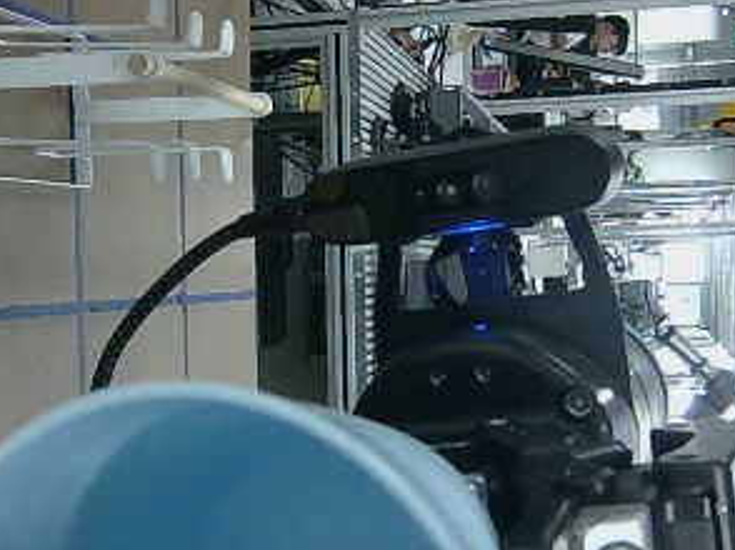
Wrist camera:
closest to lens, the surface at (116, 51) or the surface at (216, 458): The surface at (216, 458).
the surface at (496, 461) camera depth: 270 mm.
line length the surface at (666, 443) to the surface at (541, 298): 73 mm.
range to the surface at (166, 456): 191 mm.
the surface at (666, 443) depth from viewpoint: 354 mm.
depth at the surface at (541, 298): 316 mm.
the surface at (646, 373) camera range: 362 mm.
distance the surface at (496, 461) to the surface at (166, 456): 102 mm.
